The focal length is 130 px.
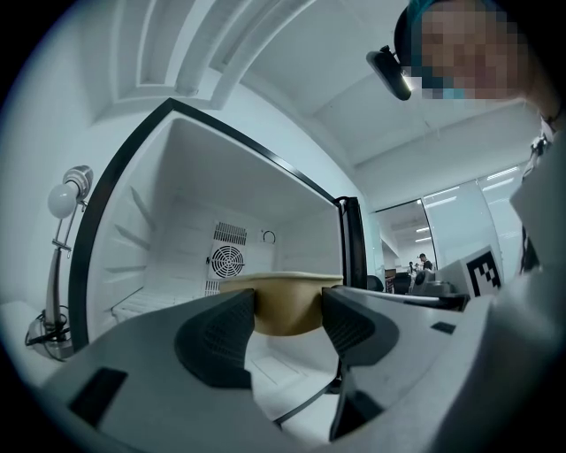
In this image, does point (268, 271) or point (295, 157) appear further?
point (295, 157)

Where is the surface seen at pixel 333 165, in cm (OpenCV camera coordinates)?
(59.0, -74.1, 150.7)

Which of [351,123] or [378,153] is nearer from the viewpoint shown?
[351,123]

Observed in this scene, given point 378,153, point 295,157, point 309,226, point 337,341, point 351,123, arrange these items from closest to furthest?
1. point 337,341
2. point 309,226
3. point 295,157
4. point 351,123
5. point 378,153

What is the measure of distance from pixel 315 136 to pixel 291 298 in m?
2.137

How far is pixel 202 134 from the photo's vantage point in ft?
0.475

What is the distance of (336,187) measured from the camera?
134.5 centimetres

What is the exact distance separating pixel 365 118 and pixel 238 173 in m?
2.594

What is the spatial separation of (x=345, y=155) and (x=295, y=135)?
1809mm

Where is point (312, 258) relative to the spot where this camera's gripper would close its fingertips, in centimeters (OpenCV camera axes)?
(6.2, 3.5, 22.9)

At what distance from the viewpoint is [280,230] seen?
0.452m

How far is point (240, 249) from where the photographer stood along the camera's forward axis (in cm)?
34.9

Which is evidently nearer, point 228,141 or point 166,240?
point 228,141

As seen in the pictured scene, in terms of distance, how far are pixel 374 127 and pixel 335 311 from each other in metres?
2.866

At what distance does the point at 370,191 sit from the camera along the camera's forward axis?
2399mm

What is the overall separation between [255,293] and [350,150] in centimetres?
302.4

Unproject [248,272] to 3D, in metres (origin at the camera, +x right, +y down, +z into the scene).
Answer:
(-0.104, 0.130, 0.349)

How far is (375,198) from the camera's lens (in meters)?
2.306

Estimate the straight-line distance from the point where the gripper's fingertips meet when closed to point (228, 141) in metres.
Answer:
0.198

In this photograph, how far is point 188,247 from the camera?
26.3 cm

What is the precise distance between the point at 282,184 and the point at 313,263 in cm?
21.0

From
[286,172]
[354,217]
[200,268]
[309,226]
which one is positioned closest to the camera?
[286,172]

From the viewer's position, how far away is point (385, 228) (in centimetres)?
335.7

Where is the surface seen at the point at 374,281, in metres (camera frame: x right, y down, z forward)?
(0.754, 0.483, 0.963)

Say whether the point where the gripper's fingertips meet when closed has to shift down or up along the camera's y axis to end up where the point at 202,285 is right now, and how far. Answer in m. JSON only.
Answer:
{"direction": "down", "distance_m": 0.085}

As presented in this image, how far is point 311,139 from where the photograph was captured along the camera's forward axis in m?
1.296

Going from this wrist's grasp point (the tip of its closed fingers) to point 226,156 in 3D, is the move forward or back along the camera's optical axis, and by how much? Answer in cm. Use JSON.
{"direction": "forward", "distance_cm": 7.3}
